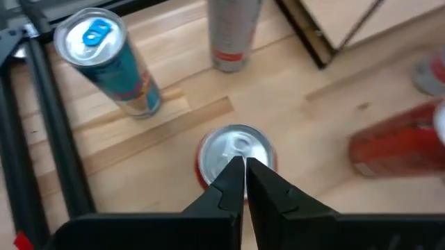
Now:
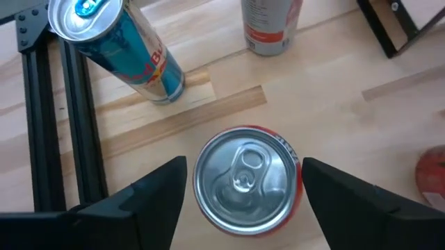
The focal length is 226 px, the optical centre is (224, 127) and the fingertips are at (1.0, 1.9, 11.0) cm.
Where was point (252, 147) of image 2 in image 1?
[239, 137]
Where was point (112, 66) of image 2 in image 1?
[110, 86]
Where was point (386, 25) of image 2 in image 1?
[314, 46]
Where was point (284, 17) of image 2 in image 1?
[243, 41]
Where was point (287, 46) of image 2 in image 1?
[245, 63]
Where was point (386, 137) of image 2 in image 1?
[325, 128]
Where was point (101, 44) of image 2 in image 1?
[105, 67]
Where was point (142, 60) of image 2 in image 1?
[133, 80]
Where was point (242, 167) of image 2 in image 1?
[234, 151]
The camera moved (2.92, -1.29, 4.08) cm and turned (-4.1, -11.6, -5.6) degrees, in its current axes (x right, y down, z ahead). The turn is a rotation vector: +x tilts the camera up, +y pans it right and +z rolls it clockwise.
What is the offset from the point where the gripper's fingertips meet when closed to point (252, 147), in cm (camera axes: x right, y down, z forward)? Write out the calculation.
Match in image 1: (239, 137)
Lens distortion: small
With the camera's turn undone = (239, 137) rotated by (4.1, 11.6, 5.6) degrees = (286, 125)
Shift in x = 286 - 252 = 34 px
Pixels from centre = 286 - 224 = 62 px
Depth = (focal length · move right - pixels from centre · move ahead) / shift = (226 · 2.92 - 62 · 4.08) / 34 = (659.92 - 252.96) / 34 = 406.96 / 34 = 12.0 cm
Right of the camera = (x - centre x) · depth / focal length = (252 - 224) · 12.0 / 226 = 1.5 cm
Down from the camera = (y - centre y) · depth / focal length = (147 - 127) · 12.0 / 226 = 1.1 cm
From the fingertips = (right, down, depth) - fingertips = (1.5, 1.1, 12.0) - (1.0, 1.9, 11.0) = (0.5, -0.8, 1.0) cm
Is that point where the fingertips would close? maybe
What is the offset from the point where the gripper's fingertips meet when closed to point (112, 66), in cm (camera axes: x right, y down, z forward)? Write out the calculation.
Match in image 1: (110, 86)
Lens distortion: small
With the camera's turn undone = (110, 86) rotated by (4.1, 11.6, 5.6) degrees = (166, 65)
Shift in x = 166 - 112 = 54 px
Pixels from centre = 166 - 224 = -58 px
Depth = (focal length · move right - pixels from centre · move ahead) / shift = (226 · 2.92 - (-58) · 4.08) / 54 = (659.92 - (-236.64)) / 54 = 896.56 / 54 = 16.6 cm
Right of the camera = (x - centre x) · depth / focal length = (112 - 224) · 16.6 / 226 = -8.2 cm
Down from the camera = (y - centre y) · depth / focal length = (66 - 127) · 16.6 / 226 = -4.5 cm
From the fingertips = (right, down, depth) - fingertips = (-8.2, -4.5, 16.6) - (1.0, 1.9, 11.0) = (-9.2, -6.4, 5.6) cm
Is that point where the fingertips would close? no
